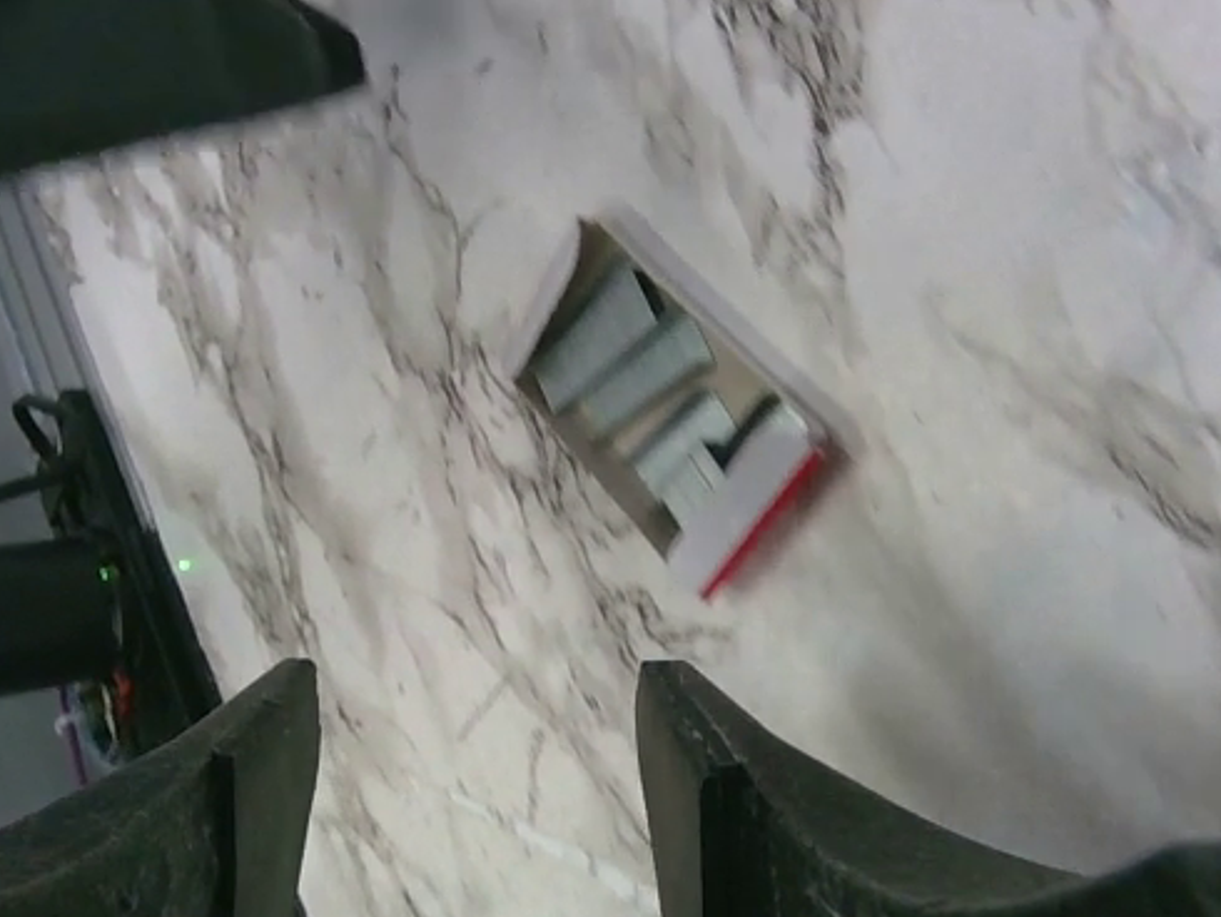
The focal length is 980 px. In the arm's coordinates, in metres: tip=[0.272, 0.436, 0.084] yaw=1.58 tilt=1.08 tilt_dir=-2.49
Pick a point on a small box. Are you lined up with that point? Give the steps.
Small box: at (726, 489)
Where the gripper would land if it went straight down: (734, 625)
Offset right in the picture: about -0.001 m
Offset up in the picture: about 0.027 m
Picture right, in the arm's axes = (cos(yaw), sin(yaw)) = (cos(1.58), sin(1.58)) = (-0.009, 1.000)
Picture up, in the arm's axes = (-sin(yaw), cos(yaw)) = (-1.000, -0.009)
Move = offset right * picture right + offset up * picture up = -0.001 * (-0.009, 1.000) + 0.027 * (-1.000, -0.009) = (-0.027, -0.001) m
Target = tip + move = (0.272, 0.436) + (-0.027, -0.001) = (0.245, 0.435) m
Distance to move = sqrt((-0.027)^2 + (-0.001)^2) = 0.027 m
Lined up (within 0.02 m)? 0.027 >= 0.02, so no
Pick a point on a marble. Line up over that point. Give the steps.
Marble: at (1002, 190)
Where the gripper would land if it went straight down: (734, 625)
Offset right in the picture: about 0.050 m
Offset up in the picture: about 0.074 m
Picture right, in the arm's axes = (cos(yaw), sin(yaw)) = (cos(1.58), sin(1.58)) = (-0.009, 1.000)
Picture up, in the arm's axes = (-sin(yaw), cos(yaw)) = (-1.000, -0.009)
Move = offset right * picture right + offset up * picture up = 0.050 * (-0.009, 1.000) + 0.074 * (-1.000, -0.009) = (-0.074, 0.049) m
Target = tip + move = (0.272, 0.436) + (-0.074, 0.049) = (0.198, 0.485) m
Distance to move = sqrt((-0.074)^2 + 0.049^2) = 0.089 m
Lined up before the move (within 0.02 m)? 0.089 >= 0.02, so no
